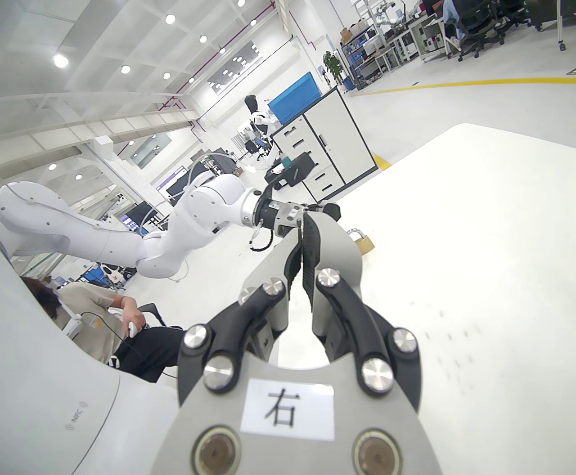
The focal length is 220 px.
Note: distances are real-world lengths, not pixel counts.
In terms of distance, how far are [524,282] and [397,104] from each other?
3.919 meters

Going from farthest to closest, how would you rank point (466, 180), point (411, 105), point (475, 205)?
point (411, 105) → point (466, 180) → point (475, 205)

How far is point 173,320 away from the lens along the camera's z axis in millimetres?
2730

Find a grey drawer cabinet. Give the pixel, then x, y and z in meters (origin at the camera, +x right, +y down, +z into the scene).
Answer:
(323, 140), at (0.288, -0.802, 2.016)

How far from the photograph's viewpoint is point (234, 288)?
232.9 centimetres

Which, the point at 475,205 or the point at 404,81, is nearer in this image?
the point at 475,205

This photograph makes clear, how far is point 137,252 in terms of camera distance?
48.3cm

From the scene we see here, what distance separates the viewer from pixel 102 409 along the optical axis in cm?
28.7

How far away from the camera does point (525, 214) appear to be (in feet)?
0.925

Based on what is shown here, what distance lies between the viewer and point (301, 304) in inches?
18.07

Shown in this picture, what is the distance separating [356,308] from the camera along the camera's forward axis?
75mm

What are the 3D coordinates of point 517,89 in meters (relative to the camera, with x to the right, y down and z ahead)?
(1.917, -1.163, 1.666)

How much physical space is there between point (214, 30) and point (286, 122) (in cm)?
517.4

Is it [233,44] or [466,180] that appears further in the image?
[233,44]

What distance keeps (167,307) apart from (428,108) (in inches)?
176.92

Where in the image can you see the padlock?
[362,241]

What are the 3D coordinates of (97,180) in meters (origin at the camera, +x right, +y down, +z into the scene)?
(-5.118, -1.158, 5.211)

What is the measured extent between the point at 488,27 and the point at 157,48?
5.856m

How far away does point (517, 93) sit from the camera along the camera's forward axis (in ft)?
5.337
